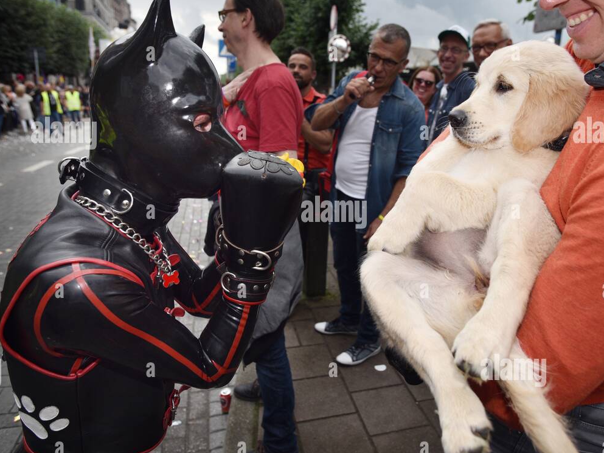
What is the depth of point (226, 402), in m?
3.568
